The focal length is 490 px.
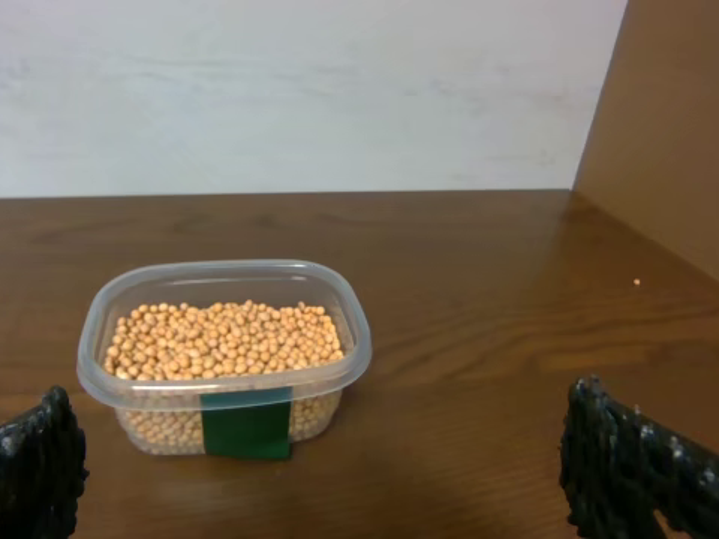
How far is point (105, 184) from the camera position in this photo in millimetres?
546

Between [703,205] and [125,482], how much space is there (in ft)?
1.976

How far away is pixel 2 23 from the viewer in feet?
1.444

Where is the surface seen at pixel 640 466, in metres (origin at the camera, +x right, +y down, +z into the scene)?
(0.043, 0.031, 0.080)

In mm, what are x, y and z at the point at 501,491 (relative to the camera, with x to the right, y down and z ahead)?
(78, 124, 279)

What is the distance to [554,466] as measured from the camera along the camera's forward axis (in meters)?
0.300

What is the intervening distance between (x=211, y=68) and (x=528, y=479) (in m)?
0.484

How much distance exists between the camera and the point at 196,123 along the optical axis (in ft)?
1.774

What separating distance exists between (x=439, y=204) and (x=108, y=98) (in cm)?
40.8

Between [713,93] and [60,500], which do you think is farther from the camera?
[713,93]

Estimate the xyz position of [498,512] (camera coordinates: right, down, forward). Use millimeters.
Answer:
(73, 131, 268)

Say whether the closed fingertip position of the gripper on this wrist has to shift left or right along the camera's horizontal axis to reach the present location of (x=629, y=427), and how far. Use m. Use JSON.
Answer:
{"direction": "right", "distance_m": 0.053}

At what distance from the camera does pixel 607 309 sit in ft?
1.497

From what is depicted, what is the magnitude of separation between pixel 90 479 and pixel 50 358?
115 mm

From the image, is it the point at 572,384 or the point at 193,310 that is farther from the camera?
the point at 572,384

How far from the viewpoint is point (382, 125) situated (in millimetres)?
604

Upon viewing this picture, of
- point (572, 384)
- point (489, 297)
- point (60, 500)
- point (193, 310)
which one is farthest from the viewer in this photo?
point (489, 297)

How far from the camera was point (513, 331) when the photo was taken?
0.412 meters

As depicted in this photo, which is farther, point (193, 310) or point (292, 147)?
point (292, 147)

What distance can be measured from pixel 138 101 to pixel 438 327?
15.70 inches

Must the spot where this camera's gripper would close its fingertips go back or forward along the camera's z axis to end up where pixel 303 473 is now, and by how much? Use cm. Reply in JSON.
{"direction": "forward", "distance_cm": 17.9}

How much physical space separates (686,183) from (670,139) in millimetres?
55

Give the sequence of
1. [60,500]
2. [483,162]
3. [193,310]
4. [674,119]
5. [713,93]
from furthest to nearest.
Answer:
[483,162], [674,119], [713,93], [193,310], [60,500]

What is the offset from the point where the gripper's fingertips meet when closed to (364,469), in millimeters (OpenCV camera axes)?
(12, 81, 187)

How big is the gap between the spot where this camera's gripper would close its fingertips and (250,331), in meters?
0.196

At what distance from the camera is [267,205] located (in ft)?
1.896

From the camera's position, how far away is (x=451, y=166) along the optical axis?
2.164ft
